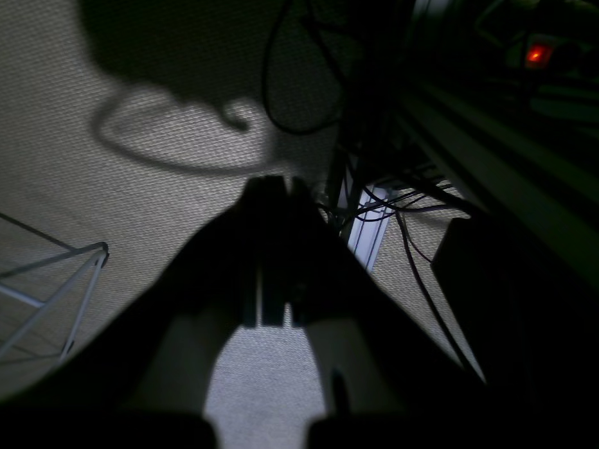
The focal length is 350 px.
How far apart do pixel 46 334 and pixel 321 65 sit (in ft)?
2.92

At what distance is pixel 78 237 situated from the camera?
716mm

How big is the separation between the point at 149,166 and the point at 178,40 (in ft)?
0.73

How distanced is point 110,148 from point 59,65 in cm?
15.1

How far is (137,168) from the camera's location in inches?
24.80

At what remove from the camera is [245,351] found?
2.576 ft

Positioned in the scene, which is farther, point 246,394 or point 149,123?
point 246,394

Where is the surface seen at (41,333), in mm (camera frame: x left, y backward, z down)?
(645, -819, 272)

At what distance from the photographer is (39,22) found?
0.52 metres

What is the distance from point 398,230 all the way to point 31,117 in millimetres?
700

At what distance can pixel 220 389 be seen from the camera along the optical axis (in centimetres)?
84.5

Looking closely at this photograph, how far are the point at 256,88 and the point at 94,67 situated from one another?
0.27m

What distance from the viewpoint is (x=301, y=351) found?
77.3cm

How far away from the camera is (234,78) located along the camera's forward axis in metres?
0.55

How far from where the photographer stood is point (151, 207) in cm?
66.7

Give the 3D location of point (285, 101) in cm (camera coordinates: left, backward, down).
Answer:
(2.4, -55.6, -19.5)

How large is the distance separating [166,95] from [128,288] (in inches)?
17.85

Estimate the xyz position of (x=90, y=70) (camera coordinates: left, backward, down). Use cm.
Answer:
(34.6, -55.2, -25.4)

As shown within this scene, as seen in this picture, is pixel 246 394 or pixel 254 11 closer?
pixel 254 11

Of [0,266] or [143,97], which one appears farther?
[0,266]

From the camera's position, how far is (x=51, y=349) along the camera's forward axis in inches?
33.25
